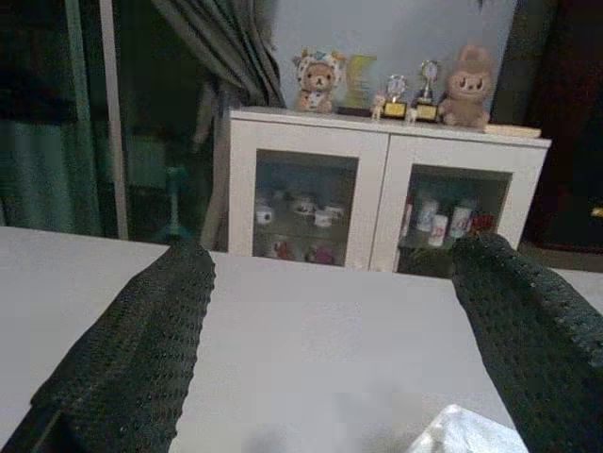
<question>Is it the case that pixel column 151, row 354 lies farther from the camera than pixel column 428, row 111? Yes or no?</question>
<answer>No.</answer>
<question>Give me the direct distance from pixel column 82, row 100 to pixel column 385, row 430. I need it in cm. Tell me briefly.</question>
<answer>The straight-line distance between pixel column 82, row 100 and pixel column 385, row 430 is 138.1 cm.</answer>
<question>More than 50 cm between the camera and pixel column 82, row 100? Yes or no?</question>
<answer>Yes.</answer>
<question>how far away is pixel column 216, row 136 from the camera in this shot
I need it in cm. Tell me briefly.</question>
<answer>The camera sees pixel column 216, row 136 at a depth of 123.0 cm.</answer>
